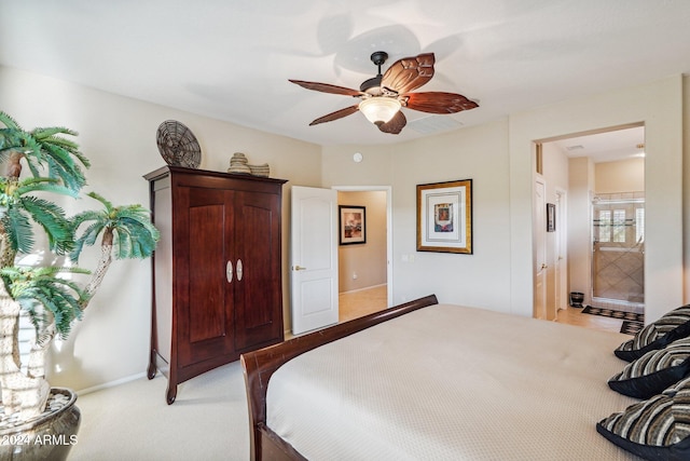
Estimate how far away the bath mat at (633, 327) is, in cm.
419.9
